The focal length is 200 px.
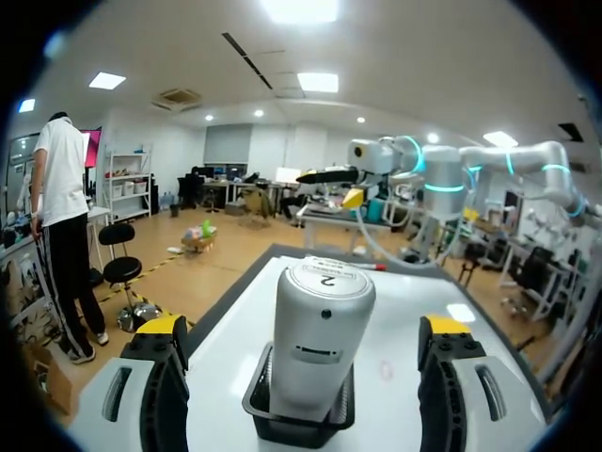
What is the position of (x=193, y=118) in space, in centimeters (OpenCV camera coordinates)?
(-294.1, -300.1, 396.3)

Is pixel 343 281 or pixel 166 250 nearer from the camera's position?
pixel 343 281

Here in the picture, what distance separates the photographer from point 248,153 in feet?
15.99

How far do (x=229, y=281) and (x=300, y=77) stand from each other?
2935 mm

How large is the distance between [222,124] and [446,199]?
5976 mm

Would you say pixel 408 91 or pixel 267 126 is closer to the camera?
pixel 408 91

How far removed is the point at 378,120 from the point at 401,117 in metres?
0.57

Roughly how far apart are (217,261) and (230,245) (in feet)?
1.77

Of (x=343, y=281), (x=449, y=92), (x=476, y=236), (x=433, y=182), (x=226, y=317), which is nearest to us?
(x=343, y=281)

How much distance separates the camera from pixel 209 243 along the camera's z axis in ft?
7.95

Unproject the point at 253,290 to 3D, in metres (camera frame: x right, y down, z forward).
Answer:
(-0.112, 0.123, 0.406)

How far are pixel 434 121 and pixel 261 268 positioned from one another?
4.24 meters

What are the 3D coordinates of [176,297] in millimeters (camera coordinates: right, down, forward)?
(-1126, 557, 1405)

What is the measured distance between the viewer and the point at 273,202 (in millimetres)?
4723

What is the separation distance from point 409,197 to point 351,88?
2.98m

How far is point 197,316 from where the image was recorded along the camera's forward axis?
4.124 ft

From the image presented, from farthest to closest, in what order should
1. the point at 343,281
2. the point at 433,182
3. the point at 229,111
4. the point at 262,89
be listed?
1. the point at 229,111
2. the point at 262,89
3. the point at 433,182
4. the point at 343,281

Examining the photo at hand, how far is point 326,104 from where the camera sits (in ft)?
10.80

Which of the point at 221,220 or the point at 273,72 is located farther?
the point at 221,220

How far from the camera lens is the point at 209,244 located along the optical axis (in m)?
2.44

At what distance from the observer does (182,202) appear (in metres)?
4.72

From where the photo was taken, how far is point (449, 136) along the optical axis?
10.632 feet

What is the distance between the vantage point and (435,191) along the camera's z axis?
1.234 ft
